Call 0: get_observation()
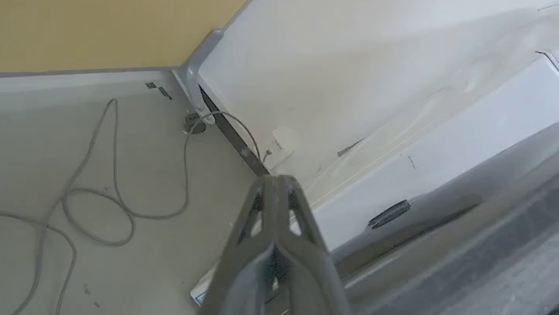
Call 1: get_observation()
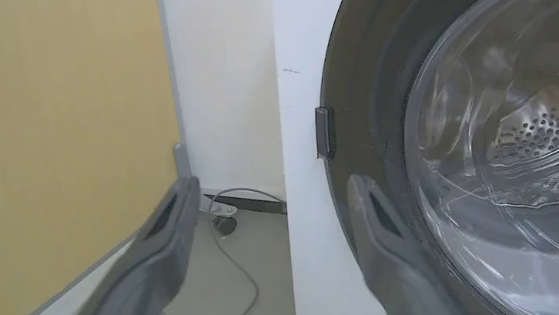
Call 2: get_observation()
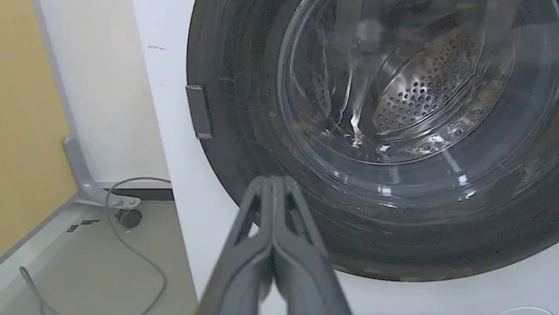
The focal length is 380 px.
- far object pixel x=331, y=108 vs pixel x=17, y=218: Pixel x=17, y=218.
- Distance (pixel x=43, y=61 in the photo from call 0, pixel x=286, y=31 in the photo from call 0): 24.3 inches.
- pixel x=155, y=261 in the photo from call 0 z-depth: 30.7 inches.
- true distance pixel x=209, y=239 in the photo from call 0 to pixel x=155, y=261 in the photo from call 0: 6.6 inches.
